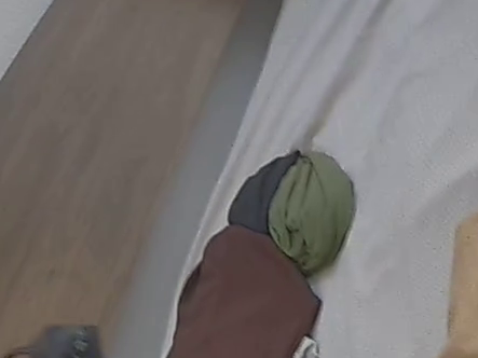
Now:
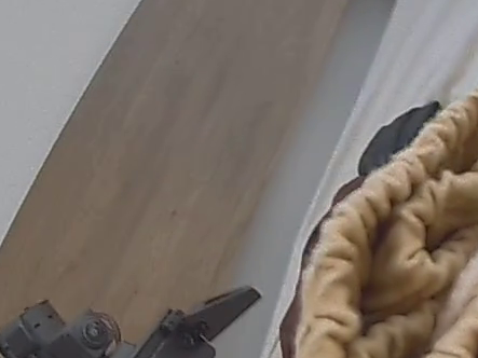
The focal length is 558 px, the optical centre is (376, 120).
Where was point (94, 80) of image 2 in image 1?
out of view
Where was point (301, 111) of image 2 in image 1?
[177, 165]
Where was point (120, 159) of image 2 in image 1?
out of view
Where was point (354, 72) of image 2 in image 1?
[228, 125]
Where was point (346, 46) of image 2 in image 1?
[220, 100]
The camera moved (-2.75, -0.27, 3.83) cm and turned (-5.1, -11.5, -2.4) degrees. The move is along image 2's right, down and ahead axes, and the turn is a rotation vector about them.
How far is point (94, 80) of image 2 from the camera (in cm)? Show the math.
Match in image 1: out of view, so can't triangulate
Depth ≈ 100.2 cm
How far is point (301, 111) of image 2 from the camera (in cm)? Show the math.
Match in image 1: (177, 165)
Lens distortion: too large to triangulate
Depth ≈ 112.8 cm
